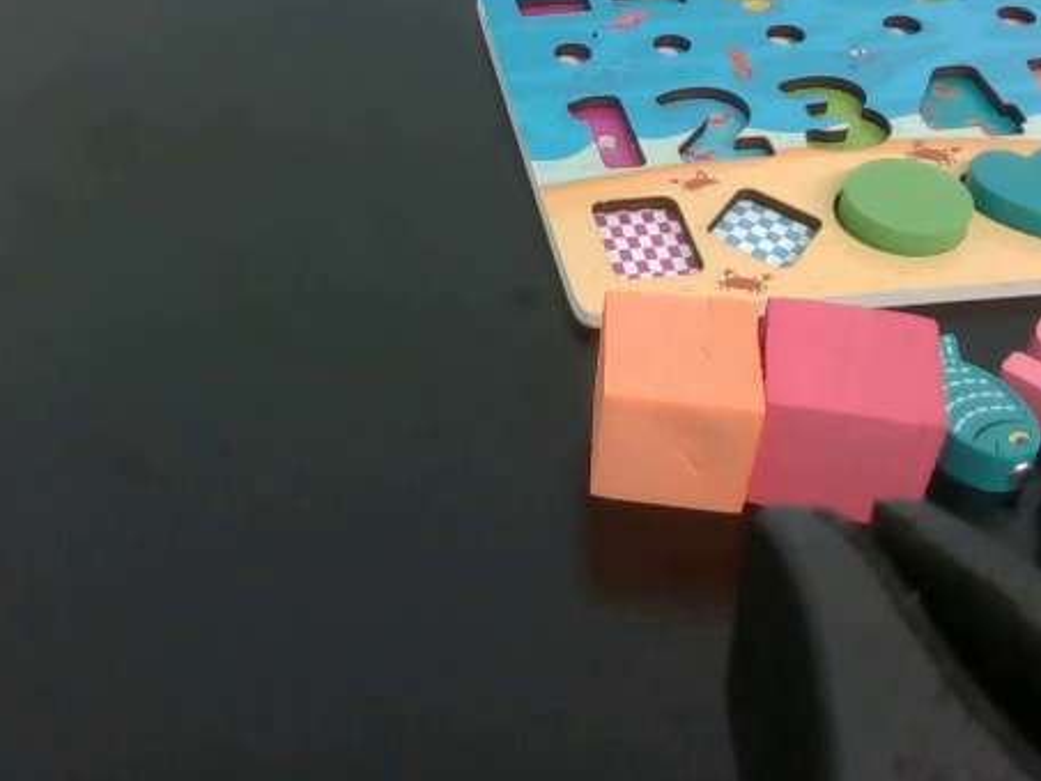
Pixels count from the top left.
If the camera had to dodge the pink cube at pixel 853,432, which way should it dodge, left or right?
Answer: left
Is the claim 'the pink cube at pixel 853,432 is not on the left side of the photo' correct?
Answer: yes
Suppose the photo fades out column by column, beginning on the left. Is the orange cube at pixel 681,384 gone before the middle of the picture?
Answer: no
Would the NumPy slice img[:, img.shape[1] // 2:] include the orange cube at pixel 681,384?
Answer: yes
